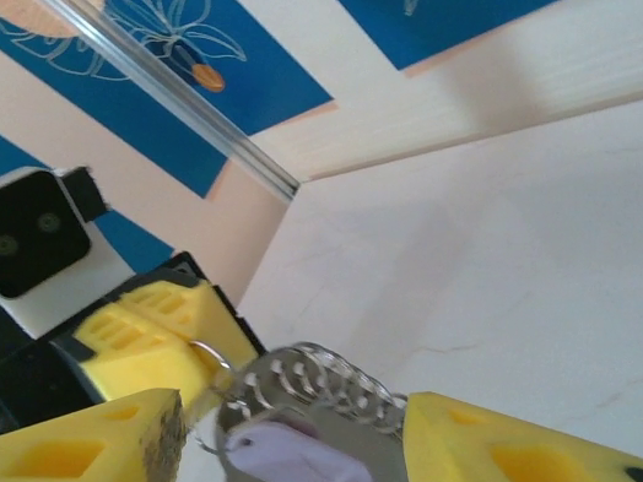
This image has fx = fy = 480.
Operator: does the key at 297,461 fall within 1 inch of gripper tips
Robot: no
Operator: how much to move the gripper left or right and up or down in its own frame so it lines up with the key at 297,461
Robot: 0.1 cm to the right; 4.6 cm down
